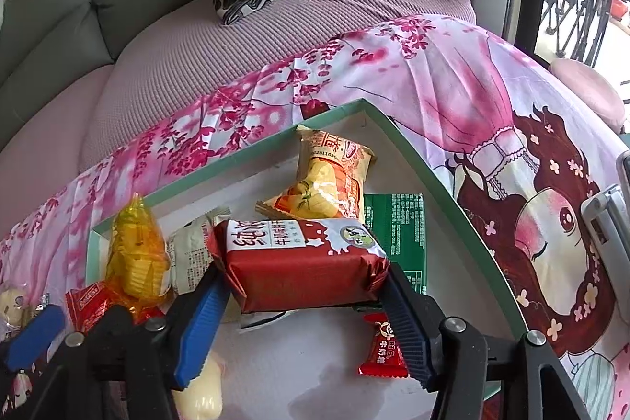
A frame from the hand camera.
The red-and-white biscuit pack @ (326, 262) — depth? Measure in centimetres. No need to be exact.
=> 10cm
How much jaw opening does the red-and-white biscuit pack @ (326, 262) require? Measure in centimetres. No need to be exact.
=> 4cm
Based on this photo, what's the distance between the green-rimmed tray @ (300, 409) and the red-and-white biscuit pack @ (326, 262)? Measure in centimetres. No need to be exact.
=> 12cm
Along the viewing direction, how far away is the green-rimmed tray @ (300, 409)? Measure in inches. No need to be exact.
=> 6in
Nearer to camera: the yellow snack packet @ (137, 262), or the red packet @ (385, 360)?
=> the red packet
